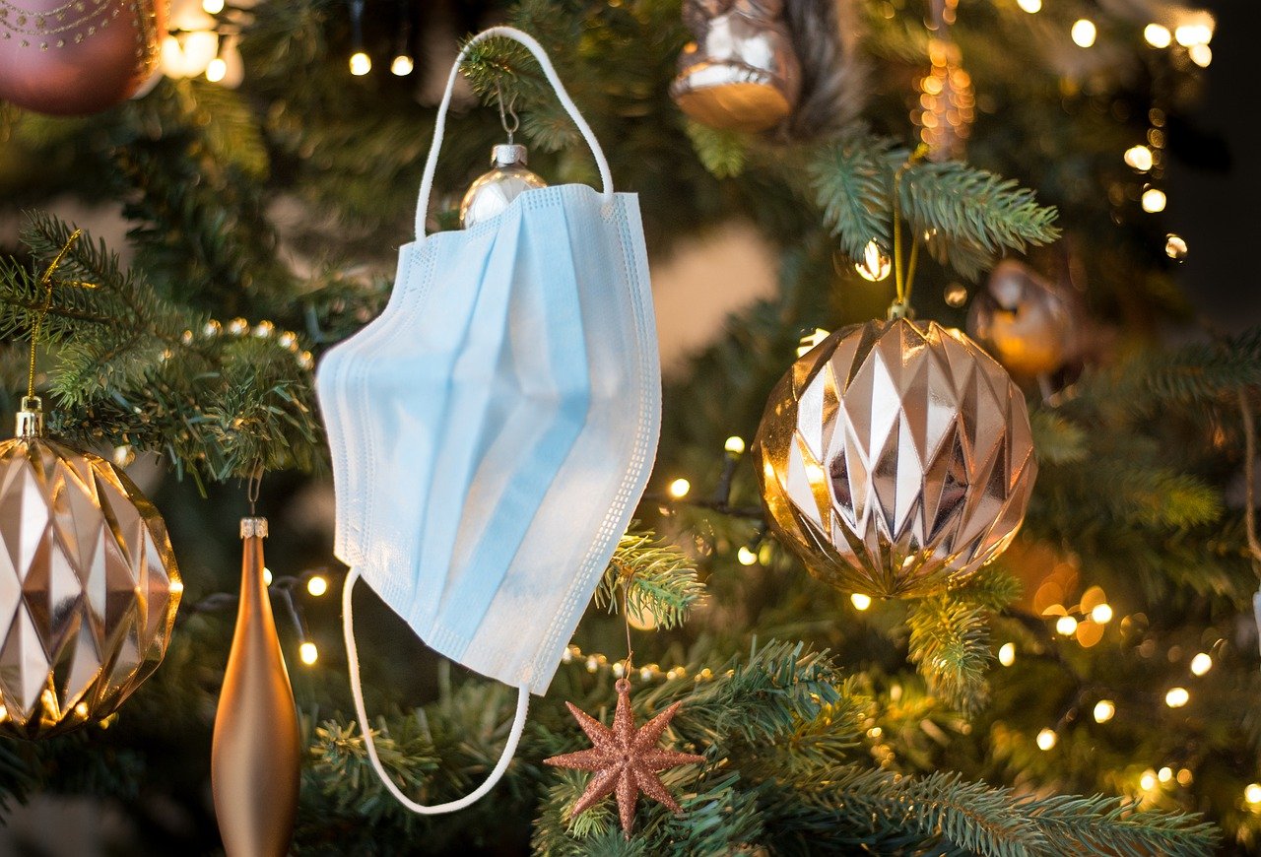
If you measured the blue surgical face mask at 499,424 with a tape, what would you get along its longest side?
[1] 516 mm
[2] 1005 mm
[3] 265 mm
[3] 265 mm
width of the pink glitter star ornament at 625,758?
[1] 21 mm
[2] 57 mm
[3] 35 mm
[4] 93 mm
[2] 57 mm
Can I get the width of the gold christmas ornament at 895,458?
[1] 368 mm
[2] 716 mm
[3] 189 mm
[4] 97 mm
[4] 97 mm
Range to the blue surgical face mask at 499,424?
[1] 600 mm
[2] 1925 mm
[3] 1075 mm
[1] 600 mm
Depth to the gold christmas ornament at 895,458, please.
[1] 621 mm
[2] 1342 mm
[1] 621 mm
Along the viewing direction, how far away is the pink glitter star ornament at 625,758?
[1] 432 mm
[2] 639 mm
[2] 639 mm
